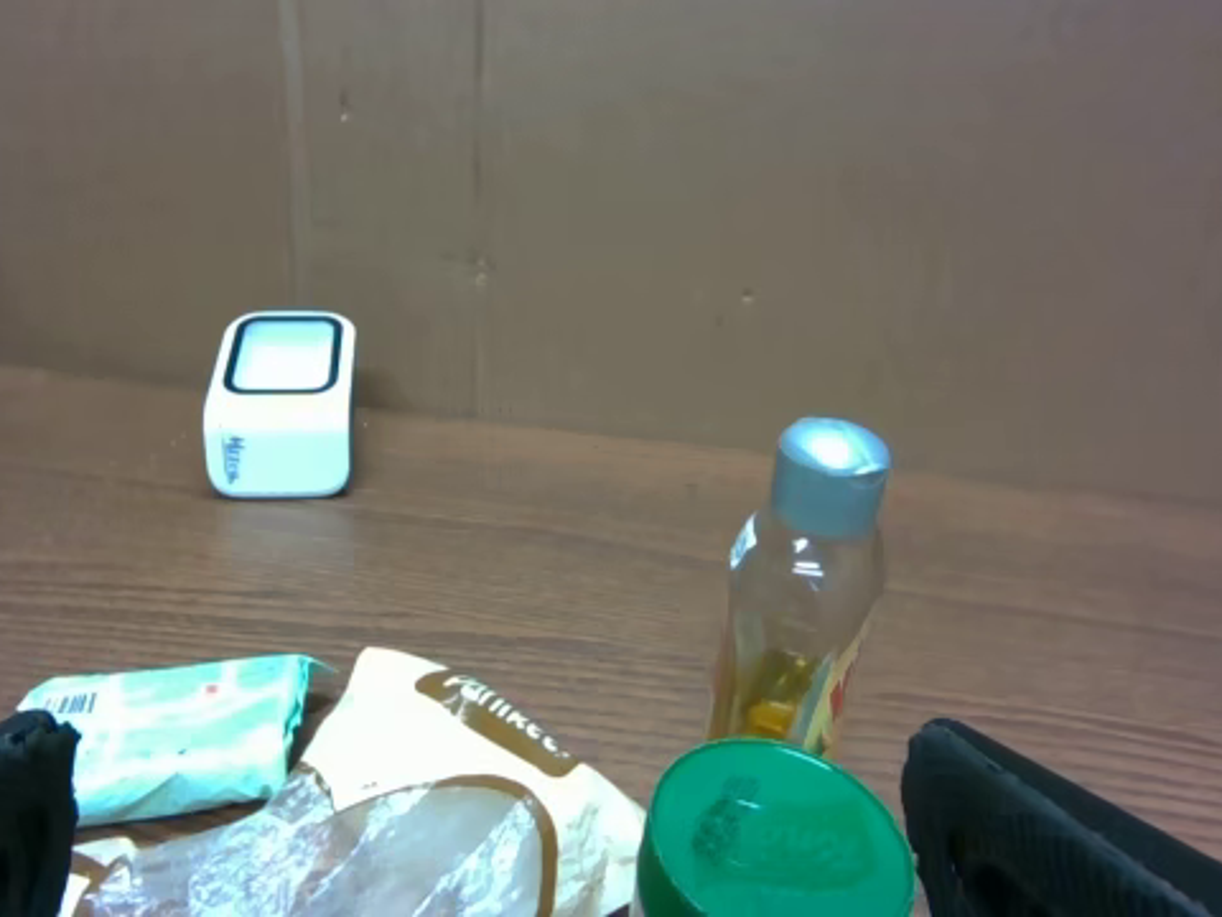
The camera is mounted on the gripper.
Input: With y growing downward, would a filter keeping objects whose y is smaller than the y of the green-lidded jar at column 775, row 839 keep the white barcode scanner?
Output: yes
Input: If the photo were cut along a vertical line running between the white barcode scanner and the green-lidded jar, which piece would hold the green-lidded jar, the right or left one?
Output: right
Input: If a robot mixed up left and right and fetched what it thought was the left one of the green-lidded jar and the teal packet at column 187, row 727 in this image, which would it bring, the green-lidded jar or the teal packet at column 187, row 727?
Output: the green-lidded jar
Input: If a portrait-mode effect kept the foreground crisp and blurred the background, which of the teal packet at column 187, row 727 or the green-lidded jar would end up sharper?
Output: the green-lidded jar
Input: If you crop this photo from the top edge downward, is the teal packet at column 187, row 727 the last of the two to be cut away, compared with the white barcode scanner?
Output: yes
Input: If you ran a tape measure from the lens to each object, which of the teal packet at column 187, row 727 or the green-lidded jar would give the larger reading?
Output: the teal packet
